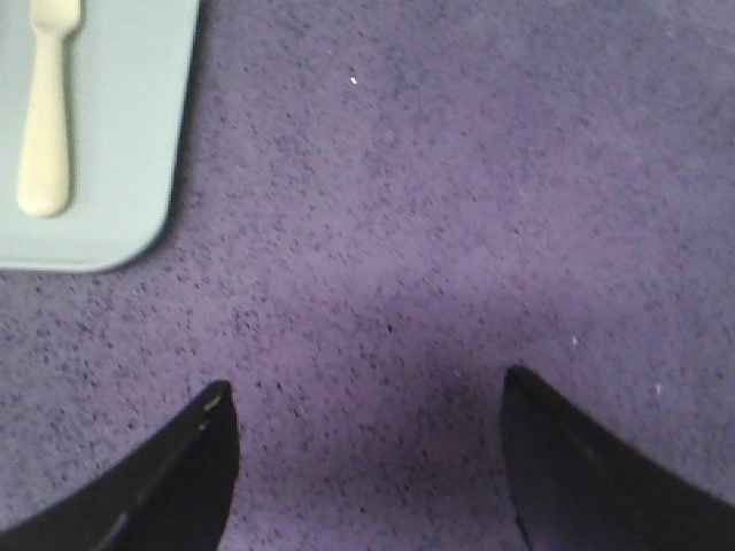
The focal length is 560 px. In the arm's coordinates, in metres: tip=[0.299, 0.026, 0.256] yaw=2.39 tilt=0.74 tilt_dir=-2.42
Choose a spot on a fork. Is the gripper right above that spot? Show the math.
Fork: at (48, 115)
Where the gripper would land: (350, 455)
Gap right in the picture ≈ -0.153 m
Gap up in the picture ≈ 0.165 m
Picture right, in the arm's axes = (cos(yaw), sin(yaw)) = (cos(2.39), sin(2.39)) = (-0.731, 0.683)
Picture up, in the arm's axes = (-sin(yaw), cos(yaw)) = (-0.683, -0.731)
Move = gap right × picture right + gap up × picture up = -0.153 × (-0.731, 0.683) + 0.165 × (-0.683, -0.731) = (-0.001, -0.225) m
Target = tip + move = (0.299, 0.026) + (-0.001, -0.225) = (0.298, -0.199) m
Distance to move = √((-0.001)² + (-0.225)²) = 0.225 m
Lined up (within 0.02 m)? 0.225 ≥ 0.02, so no
